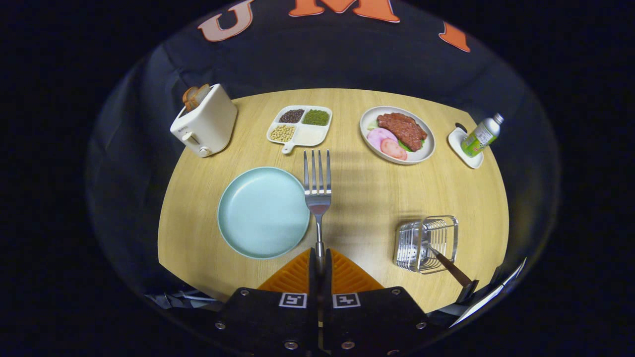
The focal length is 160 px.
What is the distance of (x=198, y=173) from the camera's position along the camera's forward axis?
1.302 feet

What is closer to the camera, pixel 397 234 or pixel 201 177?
pixel 397 234

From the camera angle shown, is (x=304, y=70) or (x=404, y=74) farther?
(x=304, y=70)

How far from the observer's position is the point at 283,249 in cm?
28.4

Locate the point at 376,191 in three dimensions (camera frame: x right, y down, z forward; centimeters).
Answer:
(11.7, 1.7, 33.7)

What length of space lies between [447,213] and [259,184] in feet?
1.456

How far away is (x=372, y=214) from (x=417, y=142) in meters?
0.244

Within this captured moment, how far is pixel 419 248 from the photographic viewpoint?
0.187 metres

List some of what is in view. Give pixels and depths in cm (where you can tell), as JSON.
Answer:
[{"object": "small bottle", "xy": [481, 135]}, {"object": "fork", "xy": [317, 191]}, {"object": "table", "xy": [367, 198], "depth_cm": 33.4}, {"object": "brown handle", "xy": [452, 270]}, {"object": "plate", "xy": [263, 212], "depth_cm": 32.8}, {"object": "white coaster", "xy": [474, 161]}]

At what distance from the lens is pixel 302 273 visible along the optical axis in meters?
0.097

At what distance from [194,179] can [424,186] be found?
2.092 feet

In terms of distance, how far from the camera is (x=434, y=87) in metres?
0.404

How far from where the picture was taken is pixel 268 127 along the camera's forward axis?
17.70 inches

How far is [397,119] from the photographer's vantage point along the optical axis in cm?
38.8

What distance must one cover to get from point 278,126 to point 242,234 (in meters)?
0.346

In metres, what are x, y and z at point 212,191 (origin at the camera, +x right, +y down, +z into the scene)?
(-0.298, 0.021, 0.366)

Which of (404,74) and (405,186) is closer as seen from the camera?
(405,186)

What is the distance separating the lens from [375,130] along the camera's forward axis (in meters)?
0.385
